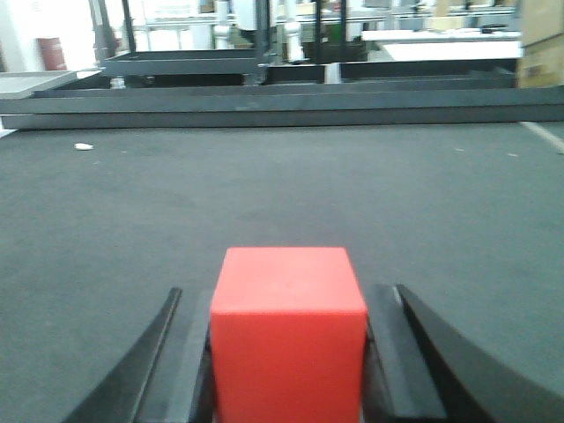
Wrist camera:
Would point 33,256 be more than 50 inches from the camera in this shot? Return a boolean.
False
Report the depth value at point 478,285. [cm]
About 48.4 centimetres
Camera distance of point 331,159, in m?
About 0.846 metres
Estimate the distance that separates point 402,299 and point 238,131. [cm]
About 95.5 centimetres
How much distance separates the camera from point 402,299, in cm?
About 10.2 centimetres
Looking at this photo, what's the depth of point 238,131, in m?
About 1.031 metres
